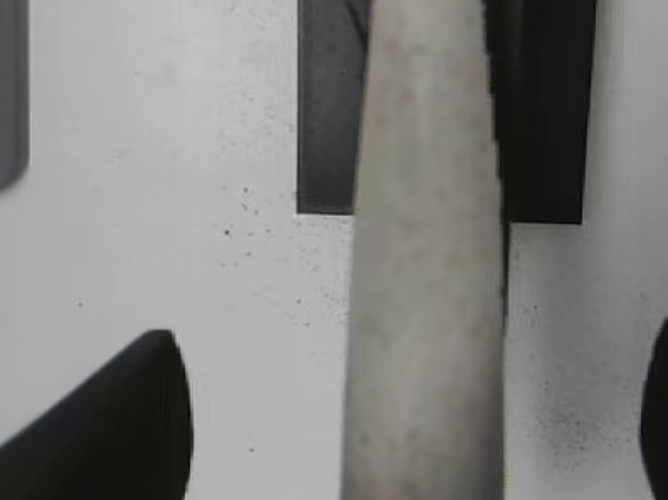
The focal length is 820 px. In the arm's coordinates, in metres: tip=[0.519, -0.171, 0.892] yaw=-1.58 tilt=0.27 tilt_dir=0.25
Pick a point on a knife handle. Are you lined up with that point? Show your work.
Knife handle: at (421, 347)
Where the gripper would land: (423, 387)
Error right in the image ≈ 0.002 m
Error up in the image ≈ 0.016 m
Image right, in the arm's axes = (cos(yaw), sin(yaw)) = (cos(-1.58), sin(-1.58)) = (-0.009, -1.000)
Image up, in the arm's axes = (-sin(yaw), cos(yaw)) = (1.000, -0.009)
Move = error right * image right + error up * image up = 0.002 * (-0.009, -1.000) + 0.016 * (1.000, -0.009) = (0.016, -0.002) m
Goal = tip + move = (0.519, -0.171) + (0.016, -0.002) = (0.535, -0.173) m
Distance to move = sqrt(0.016^2 + (-0.002)^2) = 0.016 m
Lined up (within 0.02 m)? 0.016 < 0.02, so yes
